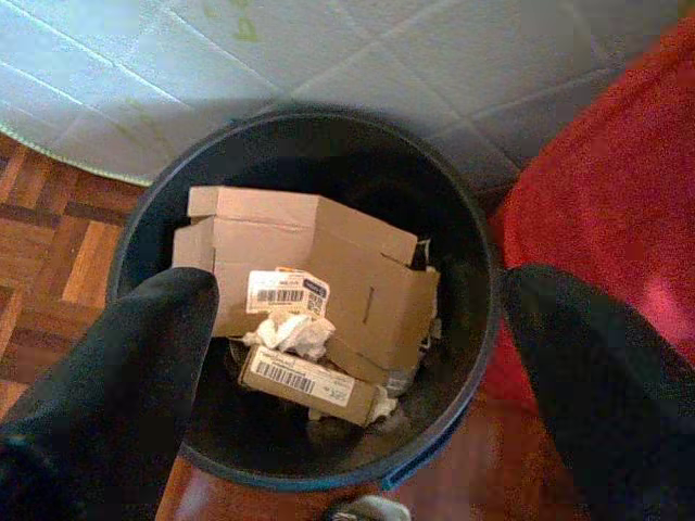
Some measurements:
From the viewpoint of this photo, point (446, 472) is 55 cm away.
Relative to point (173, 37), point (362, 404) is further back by 9 cm.
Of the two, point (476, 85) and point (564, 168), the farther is point (476, 85).
